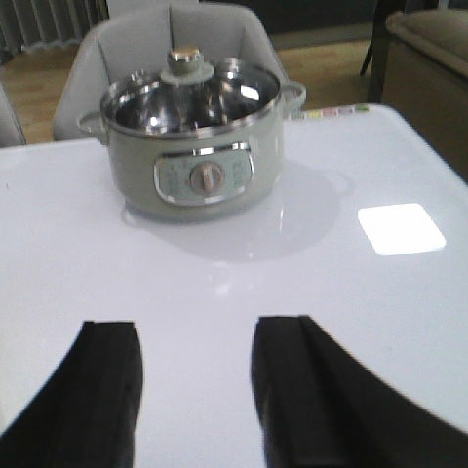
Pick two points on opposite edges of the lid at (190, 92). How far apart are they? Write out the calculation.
Physical size ~ 23.4 cm
Endpoints: (103, 96), (279, 88)
Size in pixels = sqrt((279 - 103)**2 + (96 - 88)**2) = 176 px
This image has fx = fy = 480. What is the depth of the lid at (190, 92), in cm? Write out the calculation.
Distance = focal length * physical size / size in pixels = 480 * 23.4 / 176 = 63.8 cm
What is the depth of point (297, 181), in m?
0.69
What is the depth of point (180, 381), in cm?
44.8
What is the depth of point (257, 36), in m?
0.90
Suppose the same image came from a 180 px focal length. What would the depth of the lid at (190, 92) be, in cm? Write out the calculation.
Distance = focal length * physical size / size in pixels = 180 * 23.4 / 176 = 23.9 cm
